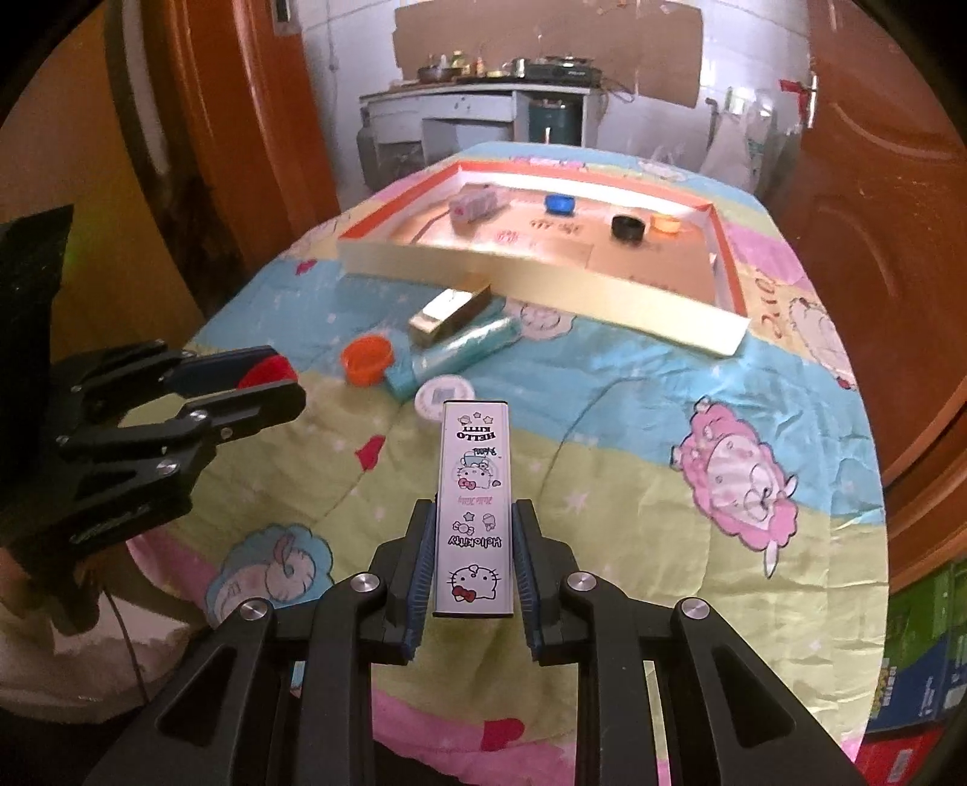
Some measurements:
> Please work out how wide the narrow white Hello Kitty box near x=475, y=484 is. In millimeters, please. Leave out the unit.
24
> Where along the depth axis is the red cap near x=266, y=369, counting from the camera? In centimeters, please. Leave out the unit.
15.2
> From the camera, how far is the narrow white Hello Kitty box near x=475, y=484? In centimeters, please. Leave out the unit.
12.2
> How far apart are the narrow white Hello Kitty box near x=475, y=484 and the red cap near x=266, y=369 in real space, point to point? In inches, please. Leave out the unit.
4.3
